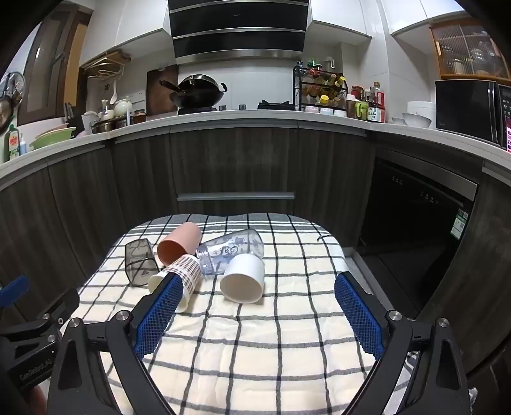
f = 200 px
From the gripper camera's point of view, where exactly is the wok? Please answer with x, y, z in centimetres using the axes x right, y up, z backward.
[-32.5, 69.2, -86.2]
